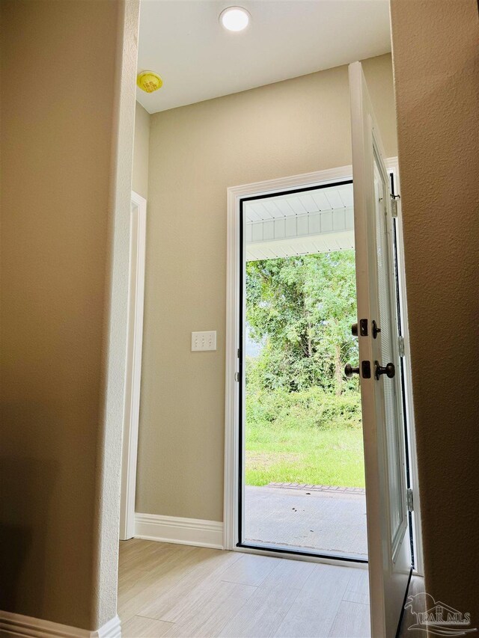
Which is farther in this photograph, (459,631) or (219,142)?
(219,142)

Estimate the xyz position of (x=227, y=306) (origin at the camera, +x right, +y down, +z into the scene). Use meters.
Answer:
(-0.07, -0.07, 2.68)

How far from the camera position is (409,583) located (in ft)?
6.31

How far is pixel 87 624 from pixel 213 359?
149 centimetres

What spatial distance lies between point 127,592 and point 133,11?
7.31 feet

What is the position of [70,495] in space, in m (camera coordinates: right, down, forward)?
(-0.52, 0.54, 1.47)

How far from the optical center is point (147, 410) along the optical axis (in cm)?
279

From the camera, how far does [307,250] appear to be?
5.51 meters

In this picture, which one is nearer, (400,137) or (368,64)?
(400,137)

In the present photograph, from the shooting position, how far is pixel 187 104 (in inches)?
119

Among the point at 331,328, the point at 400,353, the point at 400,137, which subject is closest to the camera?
the point at 400,137

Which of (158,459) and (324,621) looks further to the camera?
(158,459)

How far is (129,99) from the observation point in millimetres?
1703

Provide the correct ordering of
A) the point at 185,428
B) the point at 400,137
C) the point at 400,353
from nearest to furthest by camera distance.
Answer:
the point at 400,137 → the point at 400,353 → the point at 185,428

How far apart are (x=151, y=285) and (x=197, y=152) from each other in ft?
2.88

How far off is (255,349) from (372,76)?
5052 mm

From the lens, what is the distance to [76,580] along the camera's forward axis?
4.64 ft

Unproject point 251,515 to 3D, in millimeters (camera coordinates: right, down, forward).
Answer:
(91, 1451, 3510)

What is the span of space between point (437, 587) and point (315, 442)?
18.0 ft

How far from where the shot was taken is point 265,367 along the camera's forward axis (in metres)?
7.21

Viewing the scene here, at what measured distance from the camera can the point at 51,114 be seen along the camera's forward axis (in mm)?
1753

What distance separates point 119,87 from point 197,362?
1.51m

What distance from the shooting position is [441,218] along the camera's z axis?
46.4 inches
